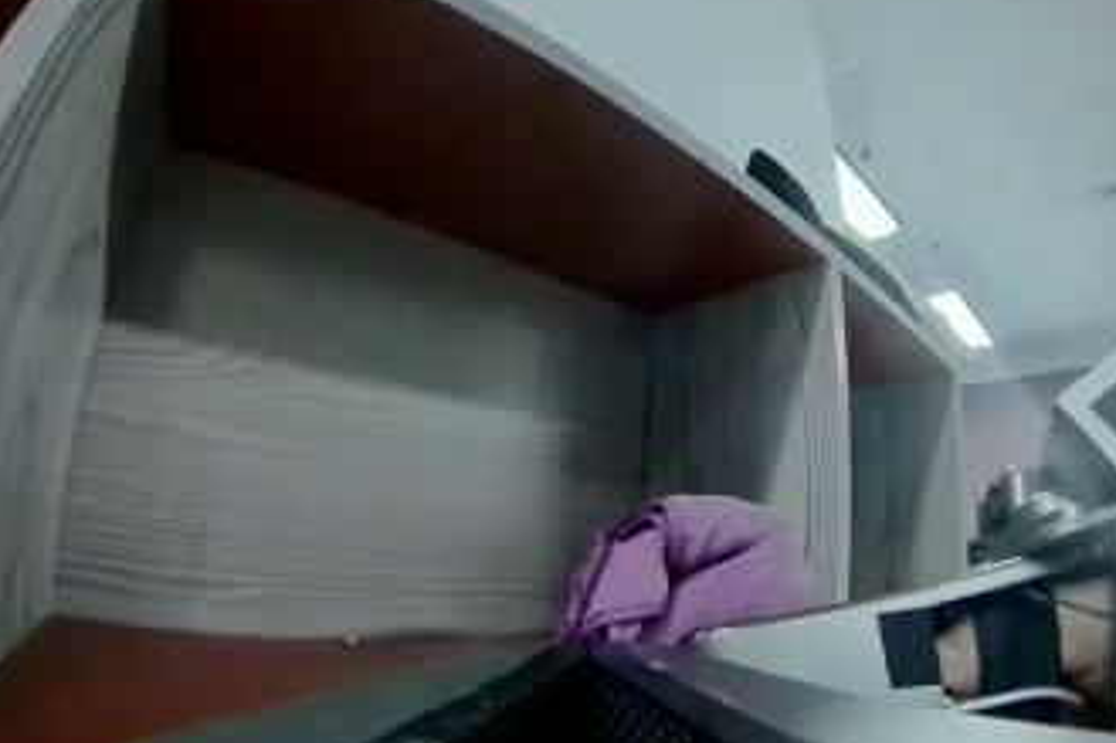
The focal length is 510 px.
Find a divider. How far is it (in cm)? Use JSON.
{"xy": [747, 415], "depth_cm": 27.8}
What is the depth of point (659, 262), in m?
0.277
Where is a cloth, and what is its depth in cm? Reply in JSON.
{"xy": [690, 568], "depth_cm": 16.1}
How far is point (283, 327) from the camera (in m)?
0.209
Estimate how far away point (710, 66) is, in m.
0.474
